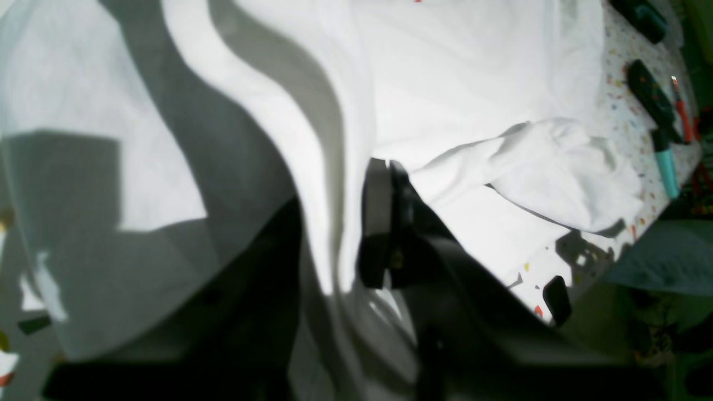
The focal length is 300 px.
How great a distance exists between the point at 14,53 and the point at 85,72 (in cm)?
2.7

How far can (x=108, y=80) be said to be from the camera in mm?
125

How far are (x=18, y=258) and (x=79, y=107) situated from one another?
2.51 inches

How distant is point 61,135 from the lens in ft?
0.400

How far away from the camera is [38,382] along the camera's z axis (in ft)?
0.374

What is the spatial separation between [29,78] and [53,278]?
0.082 meters

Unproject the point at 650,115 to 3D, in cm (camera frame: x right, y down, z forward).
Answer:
(38.1, -11.7, 39.5)

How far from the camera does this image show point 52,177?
0.395 ft

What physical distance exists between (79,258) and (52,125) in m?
0.057

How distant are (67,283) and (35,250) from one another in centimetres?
1.9

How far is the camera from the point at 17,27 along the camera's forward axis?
120mm

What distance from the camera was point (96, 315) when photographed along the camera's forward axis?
0.116m

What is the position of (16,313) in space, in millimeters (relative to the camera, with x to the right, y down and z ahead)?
(-133, 42, 113)

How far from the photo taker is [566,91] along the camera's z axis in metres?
0.309

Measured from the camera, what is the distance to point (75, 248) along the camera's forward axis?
118 mm

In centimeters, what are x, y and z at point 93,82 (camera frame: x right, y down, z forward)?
(-11.2, -5.0, 12.4)

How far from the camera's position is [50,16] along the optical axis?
4.92 inches

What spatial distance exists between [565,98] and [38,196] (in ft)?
1.308
